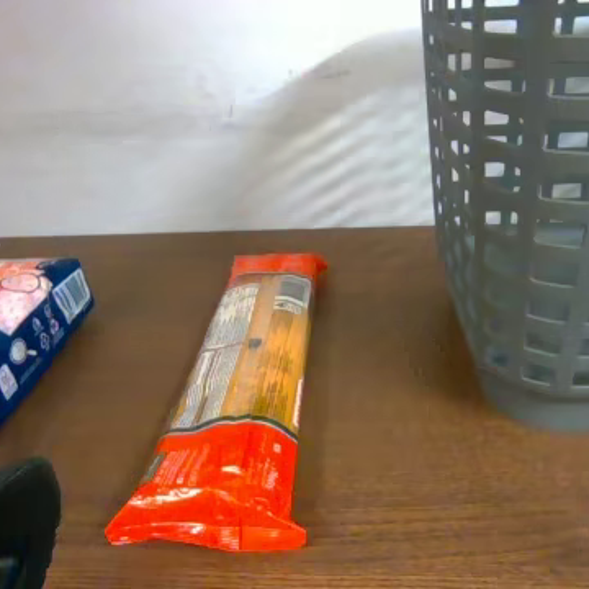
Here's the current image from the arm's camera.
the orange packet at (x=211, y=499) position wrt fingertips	left: 6 centimeters, down: 13 centimeters and forward: 12 centimeters
